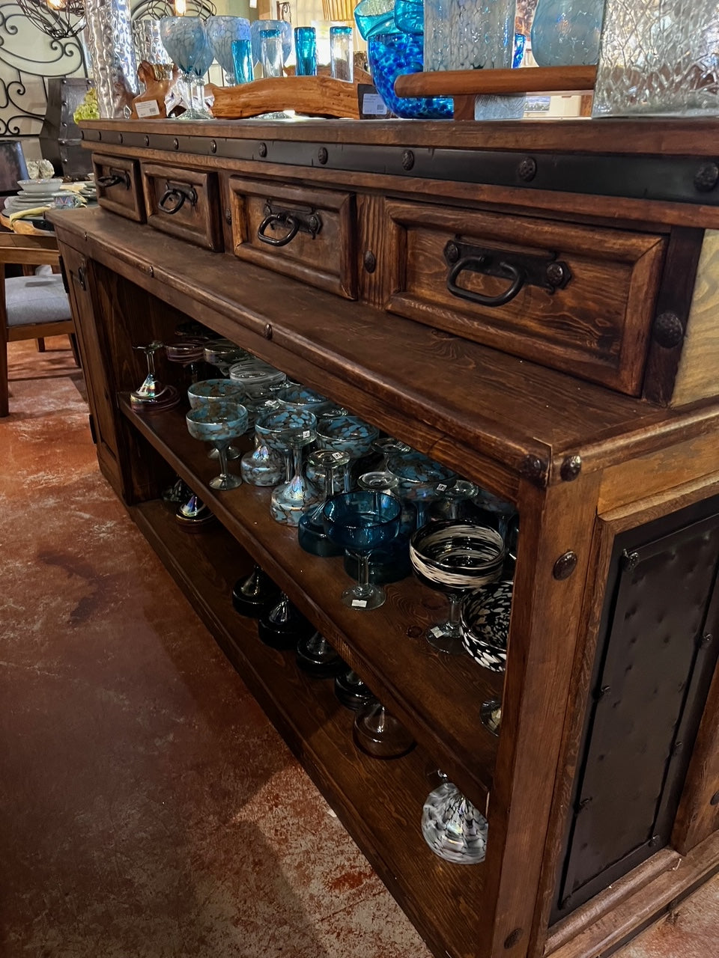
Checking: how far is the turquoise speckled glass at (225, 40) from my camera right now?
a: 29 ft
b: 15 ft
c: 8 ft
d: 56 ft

c

